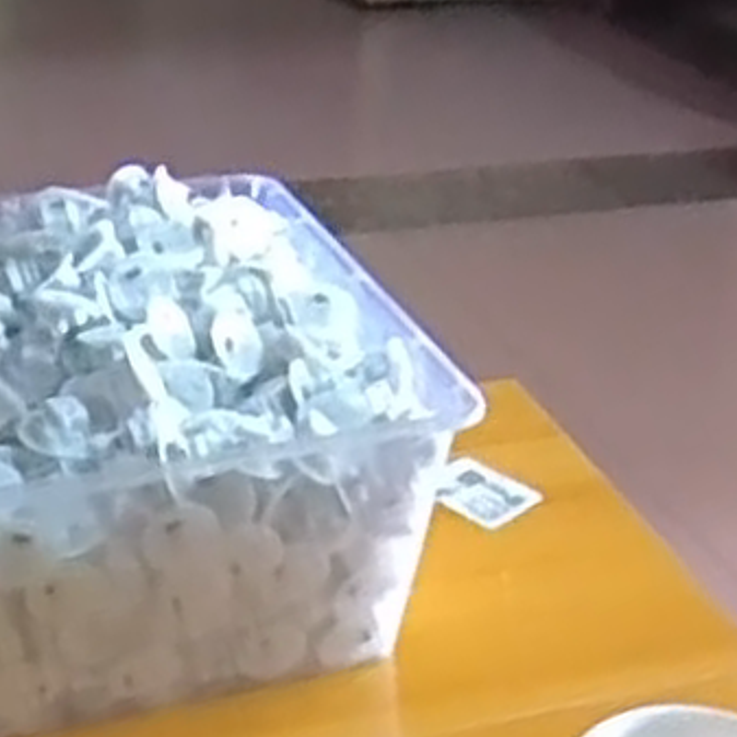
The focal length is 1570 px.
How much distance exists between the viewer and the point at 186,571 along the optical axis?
672 millimetres

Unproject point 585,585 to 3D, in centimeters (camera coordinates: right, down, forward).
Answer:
(11.2, 11.2, 82.7)

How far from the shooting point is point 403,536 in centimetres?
72.3

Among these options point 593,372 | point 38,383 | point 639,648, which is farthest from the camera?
point 593,372

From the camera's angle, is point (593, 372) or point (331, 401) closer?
point (331, 401)

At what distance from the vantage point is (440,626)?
81.5 centimetres

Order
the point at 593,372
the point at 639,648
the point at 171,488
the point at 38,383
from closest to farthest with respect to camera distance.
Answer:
the point at 171,488, the point at 38,383, the point at 639,648, the point at 593,372

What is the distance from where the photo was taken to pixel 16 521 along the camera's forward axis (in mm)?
638

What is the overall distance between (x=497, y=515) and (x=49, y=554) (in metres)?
0.30

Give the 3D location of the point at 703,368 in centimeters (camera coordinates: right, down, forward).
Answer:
(47.9, -0.1, 225.9)

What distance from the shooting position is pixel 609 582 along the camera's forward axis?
826 mm

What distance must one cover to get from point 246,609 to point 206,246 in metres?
0.19

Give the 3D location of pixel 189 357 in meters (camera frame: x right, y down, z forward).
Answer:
(-0.084, -0.005, 0.736)

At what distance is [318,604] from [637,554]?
204 mm

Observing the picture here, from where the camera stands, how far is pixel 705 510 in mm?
2055

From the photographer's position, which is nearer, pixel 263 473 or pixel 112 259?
pixel 263 473

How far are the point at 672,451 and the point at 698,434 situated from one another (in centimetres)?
4.4

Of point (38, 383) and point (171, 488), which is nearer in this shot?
point (171, 488)

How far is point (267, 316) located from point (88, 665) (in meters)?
0.19

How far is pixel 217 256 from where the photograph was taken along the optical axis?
0.79 meters

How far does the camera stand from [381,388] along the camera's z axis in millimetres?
731

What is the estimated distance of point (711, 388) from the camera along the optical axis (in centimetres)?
221.8

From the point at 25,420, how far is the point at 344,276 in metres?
0.20
